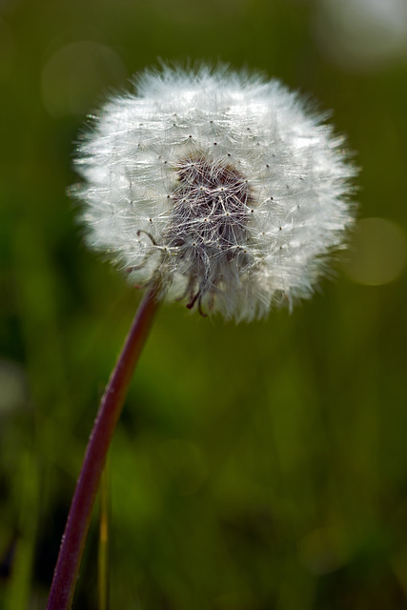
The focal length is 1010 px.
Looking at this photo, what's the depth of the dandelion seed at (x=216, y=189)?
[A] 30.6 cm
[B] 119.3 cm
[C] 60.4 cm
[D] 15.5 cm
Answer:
[D] 15.5 cm
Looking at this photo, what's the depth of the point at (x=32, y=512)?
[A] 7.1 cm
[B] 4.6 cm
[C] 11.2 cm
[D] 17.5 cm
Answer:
[D] 17.5 cm
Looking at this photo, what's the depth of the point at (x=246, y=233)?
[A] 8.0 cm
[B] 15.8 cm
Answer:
[B] 15.8 cm
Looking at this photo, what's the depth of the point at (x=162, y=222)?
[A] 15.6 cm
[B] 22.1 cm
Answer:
[A] 15.6 cm
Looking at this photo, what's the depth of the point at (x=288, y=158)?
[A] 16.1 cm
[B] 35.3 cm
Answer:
[A] 16.1 cm
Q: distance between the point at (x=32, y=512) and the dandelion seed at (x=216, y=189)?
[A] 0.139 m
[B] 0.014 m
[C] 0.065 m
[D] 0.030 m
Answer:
[C] 0.065 m
